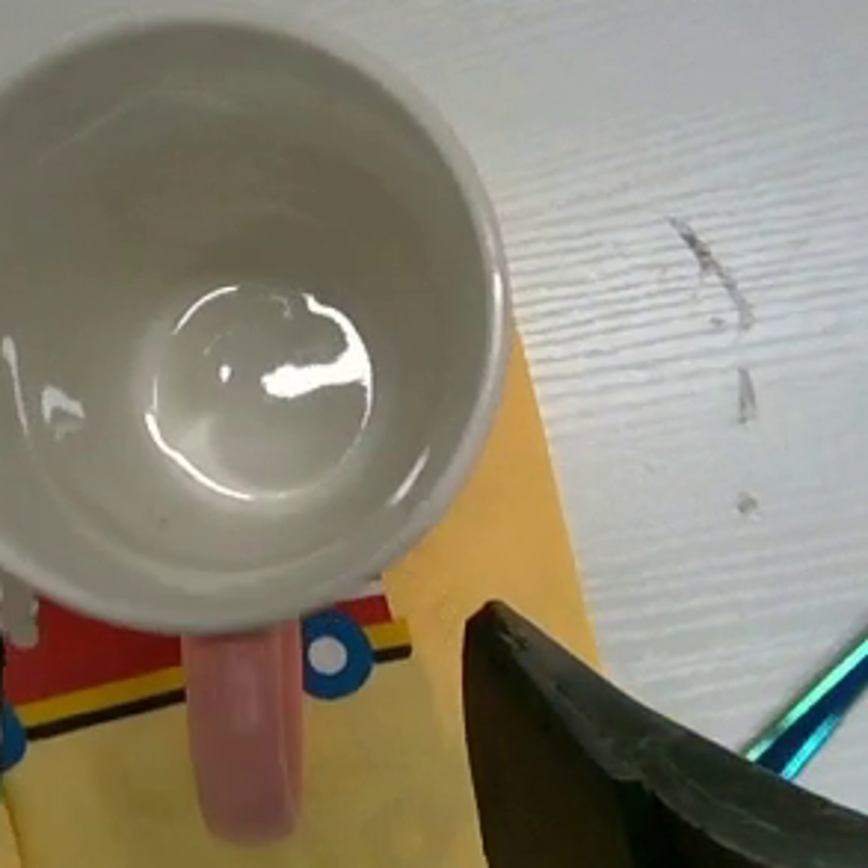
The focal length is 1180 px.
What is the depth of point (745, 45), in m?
0.24
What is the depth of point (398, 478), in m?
0.15
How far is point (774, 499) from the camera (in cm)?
24.0
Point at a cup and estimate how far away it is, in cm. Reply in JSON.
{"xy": [176, 291], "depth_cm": 17.2}
